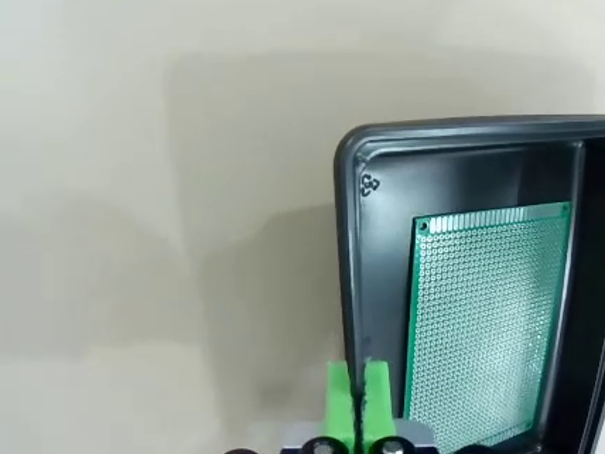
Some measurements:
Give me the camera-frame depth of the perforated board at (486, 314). 193 mm
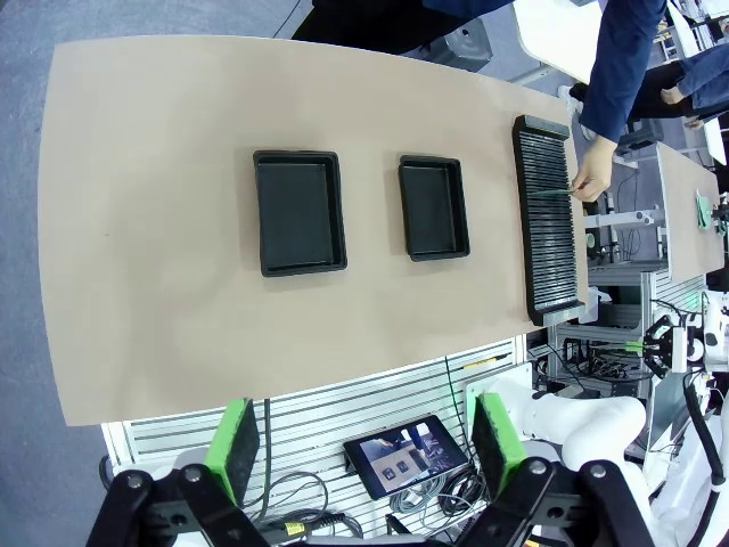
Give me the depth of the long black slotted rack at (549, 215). 901 mm
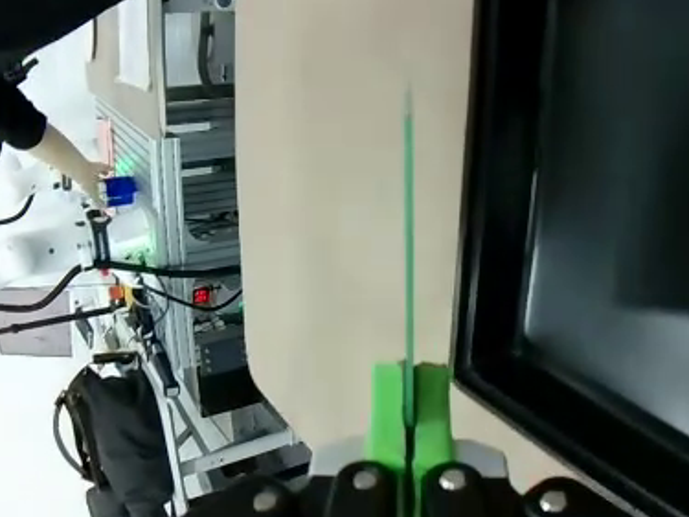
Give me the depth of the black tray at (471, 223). 255 mm
